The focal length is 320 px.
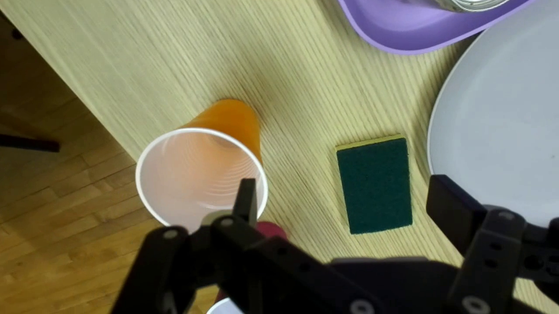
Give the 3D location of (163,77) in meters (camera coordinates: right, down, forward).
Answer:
(-0.116, -0.078, 0.312)

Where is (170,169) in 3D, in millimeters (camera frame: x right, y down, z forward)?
(-92, 10, 265)

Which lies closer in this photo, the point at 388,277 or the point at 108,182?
the point at 388,277

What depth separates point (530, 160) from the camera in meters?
0.334

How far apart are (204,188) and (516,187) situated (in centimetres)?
33.0

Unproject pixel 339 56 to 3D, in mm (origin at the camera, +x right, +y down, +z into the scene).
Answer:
(53, -93, 295)

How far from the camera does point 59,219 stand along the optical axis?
1.292 m

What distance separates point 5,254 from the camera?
4.586 feet

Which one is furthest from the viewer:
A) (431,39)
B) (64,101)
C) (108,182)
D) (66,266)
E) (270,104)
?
(66,266)

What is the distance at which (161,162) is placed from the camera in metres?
0.253

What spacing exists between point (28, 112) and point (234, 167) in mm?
1139

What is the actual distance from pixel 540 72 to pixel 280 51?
9.39 inches

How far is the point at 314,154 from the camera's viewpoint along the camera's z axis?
342 mm

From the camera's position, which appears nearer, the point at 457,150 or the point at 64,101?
the point at 457,150

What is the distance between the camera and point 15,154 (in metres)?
1.172

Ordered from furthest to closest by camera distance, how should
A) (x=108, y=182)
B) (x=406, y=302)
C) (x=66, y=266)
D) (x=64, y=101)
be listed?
(x=66, y=266), (x=108, y=182), (x=64, y=101), (x=406, y=302)

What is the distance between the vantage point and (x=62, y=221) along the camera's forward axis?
4.258ft

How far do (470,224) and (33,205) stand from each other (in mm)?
1565

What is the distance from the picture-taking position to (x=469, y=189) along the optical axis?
350mm

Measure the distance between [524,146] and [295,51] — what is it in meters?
0.252

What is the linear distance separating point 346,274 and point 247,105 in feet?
0.807

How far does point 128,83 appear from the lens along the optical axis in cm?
31.6

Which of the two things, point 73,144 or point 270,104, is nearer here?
point 270,104
